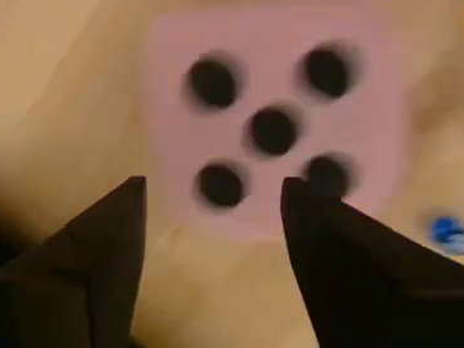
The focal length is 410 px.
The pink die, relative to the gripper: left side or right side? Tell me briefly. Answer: Right for the pink die.
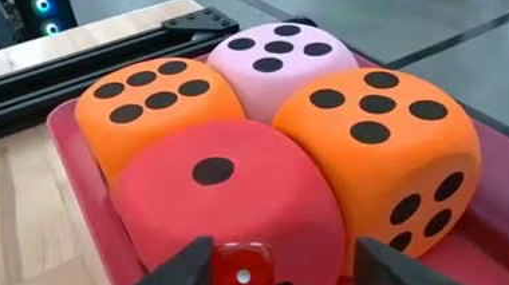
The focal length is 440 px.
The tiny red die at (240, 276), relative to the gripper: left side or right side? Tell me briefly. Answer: Left for the tiny red die at (240, 276).
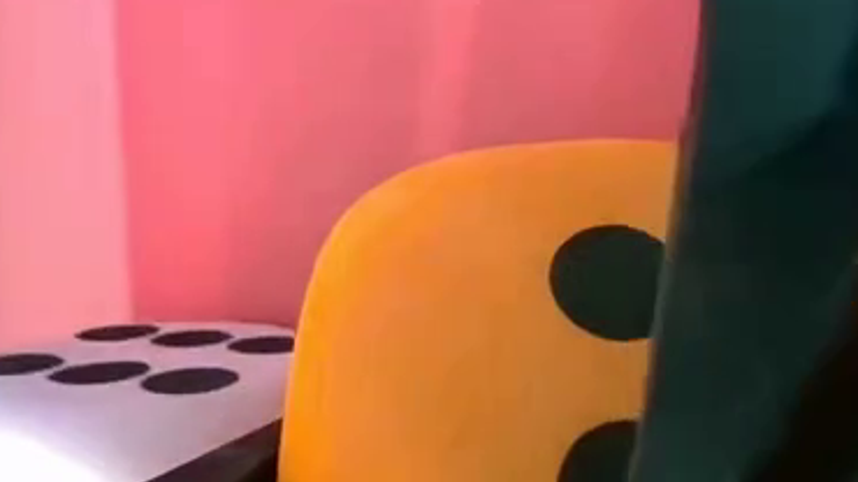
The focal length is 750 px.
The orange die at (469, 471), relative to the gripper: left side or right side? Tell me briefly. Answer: Left for the orange die at (469, 471).
